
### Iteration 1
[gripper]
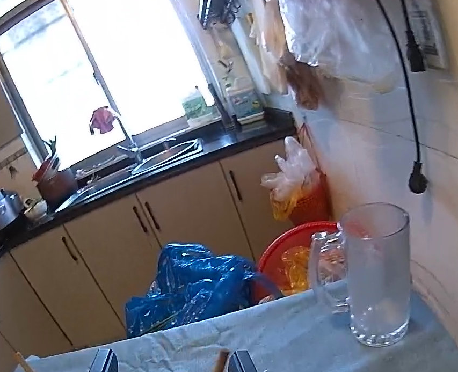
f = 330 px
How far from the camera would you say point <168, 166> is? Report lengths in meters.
1.35 m

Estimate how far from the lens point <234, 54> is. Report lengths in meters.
1.60 m

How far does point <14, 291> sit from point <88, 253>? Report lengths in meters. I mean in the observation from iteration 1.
0.43 m


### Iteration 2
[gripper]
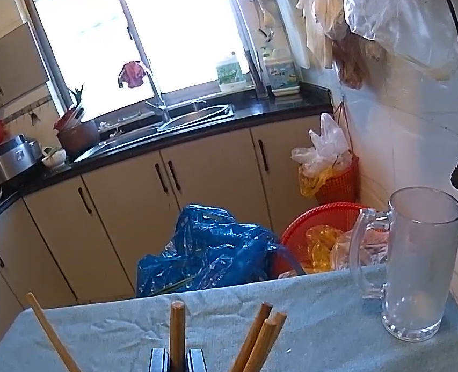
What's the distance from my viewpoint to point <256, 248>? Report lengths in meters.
0.65 m

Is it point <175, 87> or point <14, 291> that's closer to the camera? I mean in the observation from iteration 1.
Point <14, 291>

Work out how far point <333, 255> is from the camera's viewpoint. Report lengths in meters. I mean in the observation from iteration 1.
0.37 m

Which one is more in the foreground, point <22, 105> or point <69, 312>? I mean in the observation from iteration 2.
Point <69, 312>

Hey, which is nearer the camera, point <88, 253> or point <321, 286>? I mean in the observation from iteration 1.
Point <321, 286>

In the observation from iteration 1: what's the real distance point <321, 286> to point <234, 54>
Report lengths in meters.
1.46 m

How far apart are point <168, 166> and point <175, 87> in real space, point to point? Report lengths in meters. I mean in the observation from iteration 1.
0.71 m

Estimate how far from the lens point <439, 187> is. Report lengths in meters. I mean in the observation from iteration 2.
0.56 m

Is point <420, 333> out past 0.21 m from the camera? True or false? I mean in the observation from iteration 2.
True

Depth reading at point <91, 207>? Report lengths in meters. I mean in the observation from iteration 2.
1.39 m

